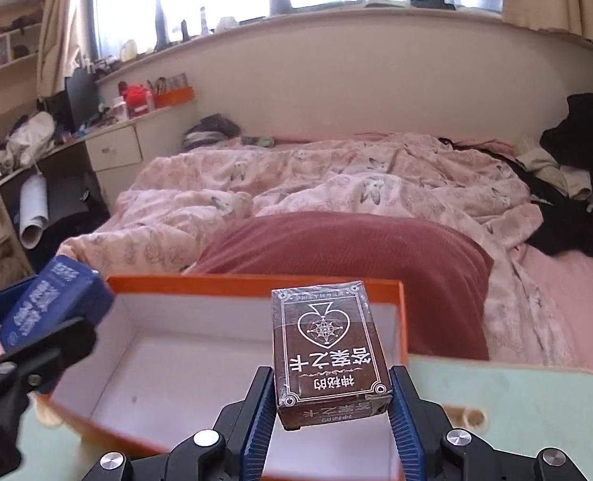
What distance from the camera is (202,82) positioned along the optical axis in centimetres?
137.5

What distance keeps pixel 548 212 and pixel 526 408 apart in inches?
29.73

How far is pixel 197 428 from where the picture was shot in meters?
0.192

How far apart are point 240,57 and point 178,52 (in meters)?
0.351

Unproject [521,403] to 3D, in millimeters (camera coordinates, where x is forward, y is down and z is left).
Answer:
(169, 110, -158)

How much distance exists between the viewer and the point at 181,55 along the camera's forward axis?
1337mm

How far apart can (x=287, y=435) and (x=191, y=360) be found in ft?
0.350

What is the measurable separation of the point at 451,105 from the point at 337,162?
1.847ft

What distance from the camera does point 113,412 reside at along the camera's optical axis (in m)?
0.208

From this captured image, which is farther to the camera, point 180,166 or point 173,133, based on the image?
point 173,133

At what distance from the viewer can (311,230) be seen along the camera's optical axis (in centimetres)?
31.4

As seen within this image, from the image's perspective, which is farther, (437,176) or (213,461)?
(437,176)

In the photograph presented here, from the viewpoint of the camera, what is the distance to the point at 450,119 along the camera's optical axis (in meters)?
1.105

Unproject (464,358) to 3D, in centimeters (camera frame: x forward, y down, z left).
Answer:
(22.1, 9.0, -13.2)

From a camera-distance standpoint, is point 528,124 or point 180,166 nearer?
point 180,166

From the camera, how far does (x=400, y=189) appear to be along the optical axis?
0.591 meters

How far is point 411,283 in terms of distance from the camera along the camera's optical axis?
0.817 ft

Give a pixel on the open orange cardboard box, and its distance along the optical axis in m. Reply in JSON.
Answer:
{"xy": [205, 382], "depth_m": 0.225}

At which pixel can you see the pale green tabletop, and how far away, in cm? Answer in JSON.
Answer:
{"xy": [544, 409], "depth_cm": 15.8}
